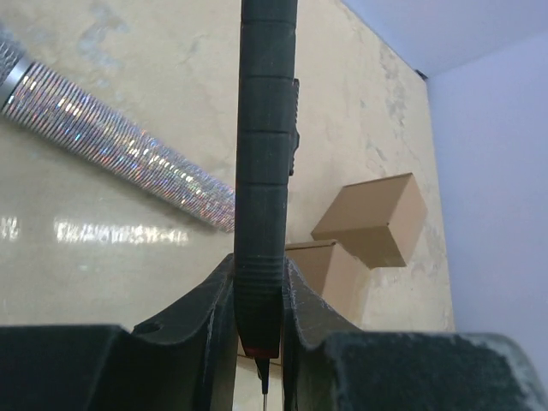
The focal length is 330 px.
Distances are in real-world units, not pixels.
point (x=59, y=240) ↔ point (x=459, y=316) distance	81.5 centimetres
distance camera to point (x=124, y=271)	25.3 centimetres
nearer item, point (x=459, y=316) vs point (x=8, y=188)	Point (x=8, y=188)
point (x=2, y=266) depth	20.2 centimetres
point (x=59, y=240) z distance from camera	22.5 centimetres
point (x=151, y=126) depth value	28.6 centimetres
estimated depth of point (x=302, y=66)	46.1 centimetres
